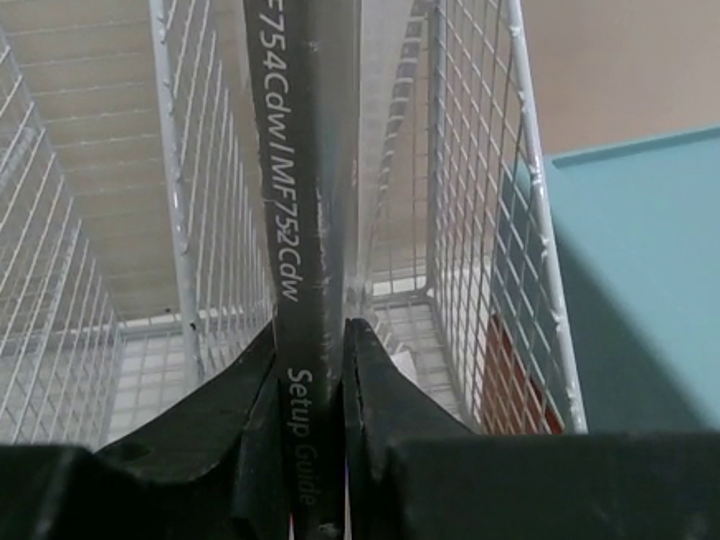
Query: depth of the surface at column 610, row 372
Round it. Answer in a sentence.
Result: In this image, the depth of the surface at column 610, row 372 is roughly 7 in.
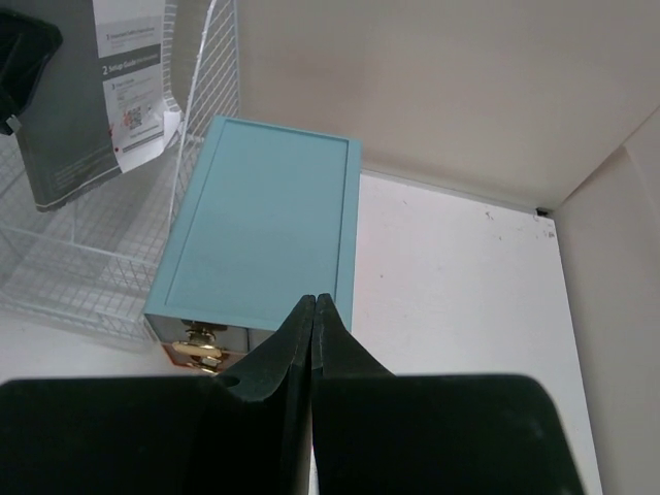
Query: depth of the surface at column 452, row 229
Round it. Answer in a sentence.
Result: In this image, the depth of the surface at column 452, row 229 is roughly 23 in.
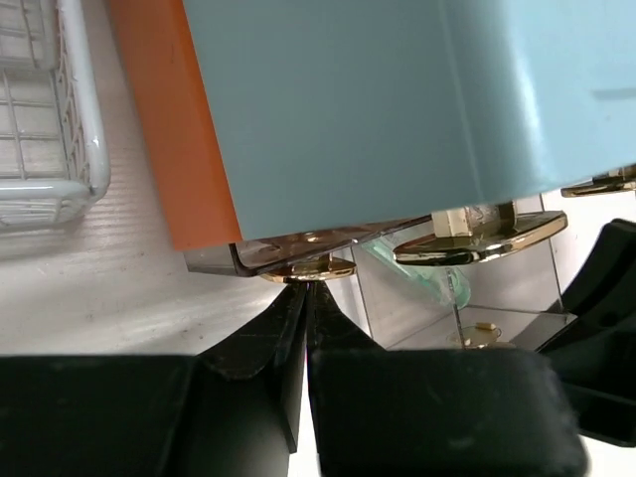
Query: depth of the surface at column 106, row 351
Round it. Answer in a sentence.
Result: In this image, the depth of the surface at column 106, row 351 is roughly 6 in.
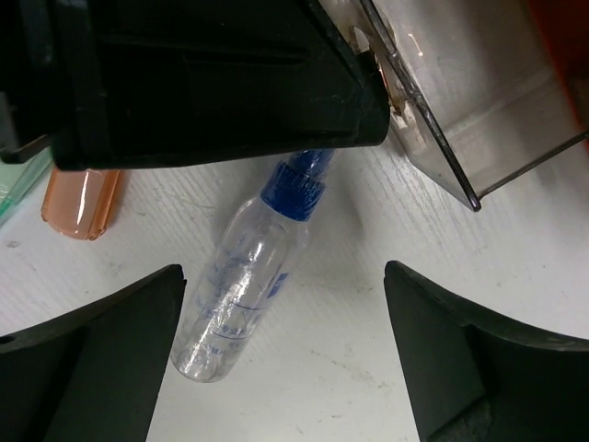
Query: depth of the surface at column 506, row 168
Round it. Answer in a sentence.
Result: In this image, the depth of the surface at column 506, row 168 is roughly 6 in.
